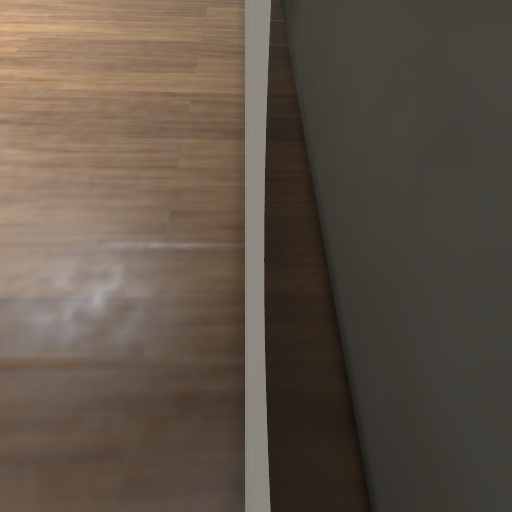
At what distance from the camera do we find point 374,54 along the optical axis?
1.461 feet

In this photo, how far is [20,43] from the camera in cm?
124.3

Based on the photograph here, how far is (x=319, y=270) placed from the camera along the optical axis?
2.248 ft

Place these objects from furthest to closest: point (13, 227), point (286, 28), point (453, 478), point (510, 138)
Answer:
point (286, 28) → point (13, 227) → point (453, 478) → point (510, 138)

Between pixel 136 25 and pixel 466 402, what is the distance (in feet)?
6.037

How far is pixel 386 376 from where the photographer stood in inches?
16.01

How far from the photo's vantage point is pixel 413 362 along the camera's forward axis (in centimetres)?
34.2

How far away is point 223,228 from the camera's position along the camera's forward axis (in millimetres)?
743

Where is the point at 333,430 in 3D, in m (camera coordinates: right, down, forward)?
(0.138, 0.310, 0.510)

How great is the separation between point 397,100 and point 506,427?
0.372 metres

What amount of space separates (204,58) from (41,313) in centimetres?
117.3

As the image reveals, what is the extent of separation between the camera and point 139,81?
1111mm

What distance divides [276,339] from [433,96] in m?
0.471

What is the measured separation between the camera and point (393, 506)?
38.7cm

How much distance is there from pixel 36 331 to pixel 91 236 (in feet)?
0.799

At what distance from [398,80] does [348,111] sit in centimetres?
18.8

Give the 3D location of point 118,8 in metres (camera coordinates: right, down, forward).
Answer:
(-0.711, -1.280, 1.483)

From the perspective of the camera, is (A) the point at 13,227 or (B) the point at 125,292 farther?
(A) the point at 13,227

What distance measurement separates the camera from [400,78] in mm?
371

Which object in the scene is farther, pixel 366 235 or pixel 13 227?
pixel 13 227

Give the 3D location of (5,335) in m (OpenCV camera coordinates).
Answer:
(-0.505, 0.160, 0.579)

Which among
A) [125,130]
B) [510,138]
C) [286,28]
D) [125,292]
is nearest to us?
[510,138]

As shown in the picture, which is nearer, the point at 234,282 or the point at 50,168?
the point at 234,282
